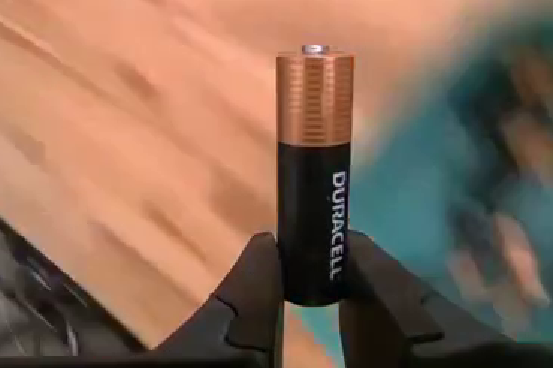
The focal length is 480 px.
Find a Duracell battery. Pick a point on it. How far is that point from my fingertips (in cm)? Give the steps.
Where the fingertips would meet: pixel (310, 252), depth: about 10.9 cm
Duracell battery: pixel (313, 171), depth: about 8.9 cm
Forward = object depth - fingertip depth = 8.9 - 10.9 = -2.0 cm
Right of the fingertips: about -0.1 cm
Down from the fingertips: about -1.8 cm
Straight-line distance = sqrt(forward^2 + right^2 + down^2) = sqrt((-2.0)^2 + (-0.1)^2 + (-1.8)^2) = 2.7 cm
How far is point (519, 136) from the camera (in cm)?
26.6
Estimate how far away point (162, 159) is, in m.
0.415
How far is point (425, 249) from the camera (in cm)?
30.9
